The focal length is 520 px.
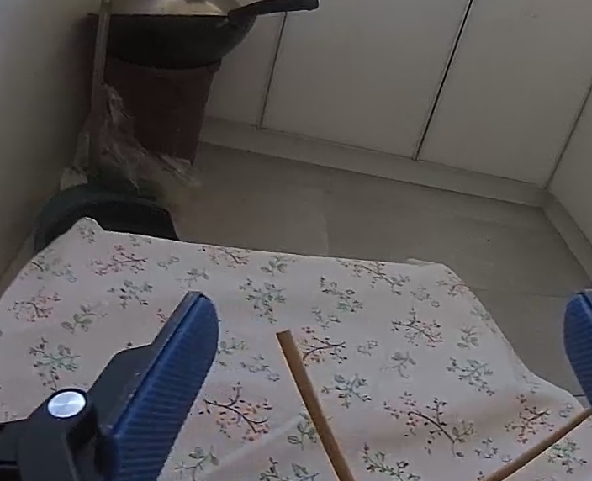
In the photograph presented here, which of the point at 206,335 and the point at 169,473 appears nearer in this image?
the point at 206,335

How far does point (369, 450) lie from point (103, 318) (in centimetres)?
25.9

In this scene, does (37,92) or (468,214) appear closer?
(37,92)

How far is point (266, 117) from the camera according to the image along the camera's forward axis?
124.6 centimetres

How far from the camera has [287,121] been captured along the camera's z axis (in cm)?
125.3

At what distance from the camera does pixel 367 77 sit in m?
1.176

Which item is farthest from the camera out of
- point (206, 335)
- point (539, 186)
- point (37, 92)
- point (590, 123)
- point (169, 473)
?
point (539, 186)

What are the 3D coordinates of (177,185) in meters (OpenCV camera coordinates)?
(-0.233, -0.102, 0.996)

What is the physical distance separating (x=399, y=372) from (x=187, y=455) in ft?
0.704

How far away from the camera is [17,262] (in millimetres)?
837

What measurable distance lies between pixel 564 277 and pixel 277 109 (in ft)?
2.682

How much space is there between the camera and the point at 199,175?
1181 mm

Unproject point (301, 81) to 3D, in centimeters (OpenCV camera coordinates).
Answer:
(0.7, -37.3, 118.4)

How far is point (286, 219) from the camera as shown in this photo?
1137 mm

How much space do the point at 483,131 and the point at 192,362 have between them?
1.292m

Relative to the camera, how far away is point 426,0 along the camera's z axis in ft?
3.460

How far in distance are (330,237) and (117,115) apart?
0.514 metres

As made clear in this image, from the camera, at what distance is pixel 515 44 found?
1104 mm

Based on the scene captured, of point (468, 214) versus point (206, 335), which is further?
point (468, 214)

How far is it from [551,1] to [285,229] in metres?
0.830

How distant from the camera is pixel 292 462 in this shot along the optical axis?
0.383 m

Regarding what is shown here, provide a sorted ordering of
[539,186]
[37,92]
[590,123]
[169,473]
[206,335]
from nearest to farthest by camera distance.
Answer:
[206,335]
[169,473]
[37,92]
[590,123]
[539,186]

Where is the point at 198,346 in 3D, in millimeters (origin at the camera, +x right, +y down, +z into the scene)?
(-21, 23, 109)
